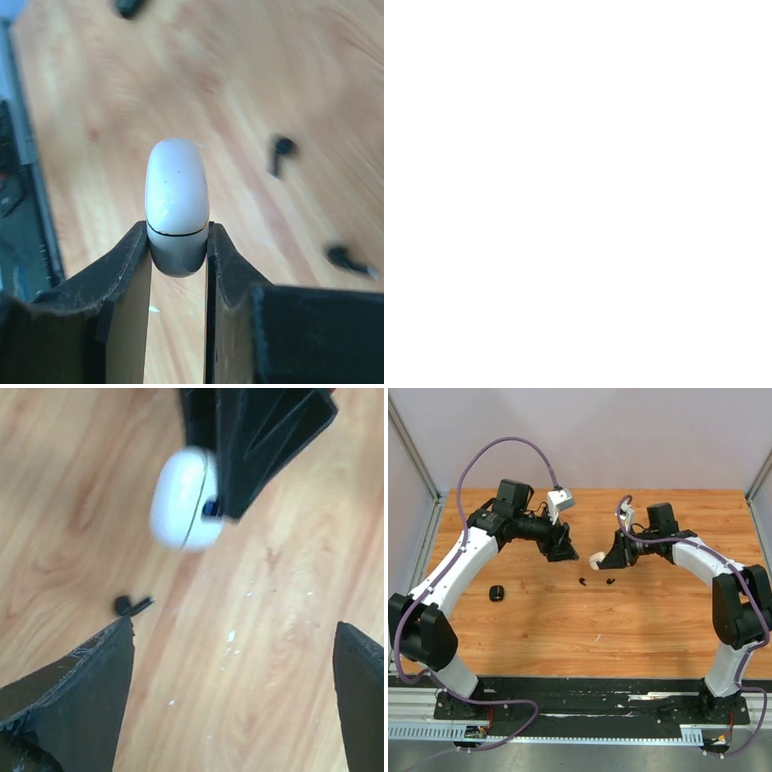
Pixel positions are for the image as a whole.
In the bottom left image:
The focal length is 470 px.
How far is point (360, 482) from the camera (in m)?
0.440
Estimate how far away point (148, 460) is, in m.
0.395
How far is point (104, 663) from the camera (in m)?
0.112
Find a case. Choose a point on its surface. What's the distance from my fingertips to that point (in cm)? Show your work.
Where the fingertips would meet: pixel (232, 630), depth ≈ 14.9 cm
Case: pixel (185, 497), depth ≈ 23.5 cm
Ahead = object depth - fingertip depth = 23.5 - 14.9 = 8.6 cm
Right of the fingertips ≈ -2.5 cm
Down from the fingertips ≈ -5.6 cm
Distance = sqrt(ahead^2 + right^2 + down^2) = sqrt(8.6^2 + (-2.5)^2 + (-5.6)^2) = 10.6 cm
